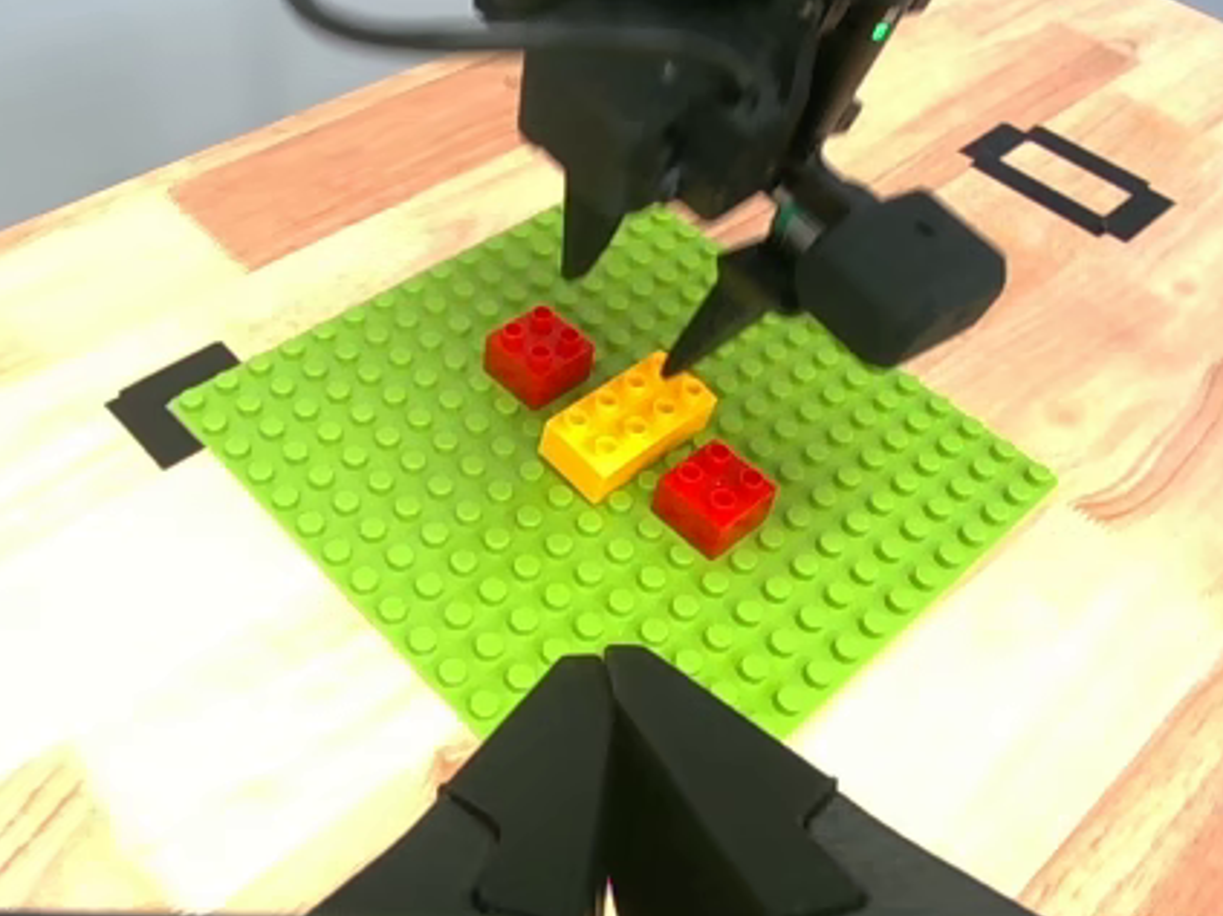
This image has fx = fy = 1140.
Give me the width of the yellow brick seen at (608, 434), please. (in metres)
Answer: Approximately 0.035 m.
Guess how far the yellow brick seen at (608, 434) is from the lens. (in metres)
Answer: I'd say 0.423 m.
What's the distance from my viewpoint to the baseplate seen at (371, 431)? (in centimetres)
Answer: It's roughly 44.4 cm from the lens.
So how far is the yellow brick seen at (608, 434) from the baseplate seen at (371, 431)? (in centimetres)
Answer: Roughly 9.3 cm.
